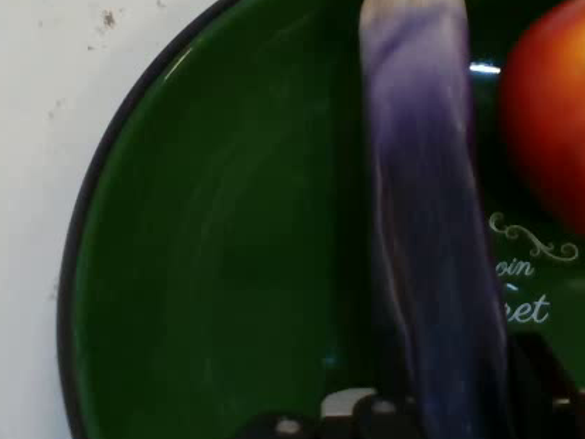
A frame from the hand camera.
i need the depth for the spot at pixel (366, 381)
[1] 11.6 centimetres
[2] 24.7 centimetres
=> 2
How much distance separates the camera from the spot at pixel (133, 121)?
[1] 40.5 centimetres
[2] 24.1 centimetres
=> 2
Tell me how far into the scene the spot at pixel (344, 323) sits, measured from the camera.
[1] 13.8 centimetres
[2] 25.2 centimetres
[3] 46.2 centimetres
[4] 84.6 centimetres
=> 2
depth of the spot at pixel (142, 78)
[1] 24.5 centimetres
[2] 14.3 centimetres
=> 1
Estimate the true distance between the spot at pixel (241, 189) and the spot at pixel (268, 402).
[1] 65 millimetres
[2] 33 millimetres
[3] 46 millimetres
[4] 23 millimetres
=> 1
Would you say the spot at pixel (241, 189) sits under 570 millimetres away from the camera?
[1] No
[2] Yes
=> 2
